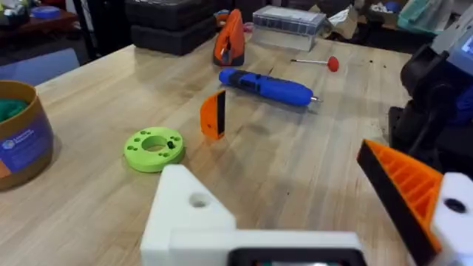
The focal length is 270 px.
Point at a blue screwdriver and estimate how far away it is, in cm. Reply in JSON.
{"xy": [270, 87], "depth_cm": 54.2}
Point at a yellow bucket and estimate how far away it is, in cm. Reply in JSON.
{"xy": [18, 133], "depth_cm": 32.4}
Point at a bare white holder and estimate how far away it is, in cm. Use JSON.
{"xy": [188, 214], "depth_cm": 12.3}
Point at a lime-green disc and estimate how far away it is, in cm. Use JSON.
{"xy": [154, 148], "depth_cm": 42.4}
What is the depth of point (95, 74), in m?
0.625
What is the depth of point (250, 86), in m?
0.564
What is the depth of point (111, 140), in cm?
44.0
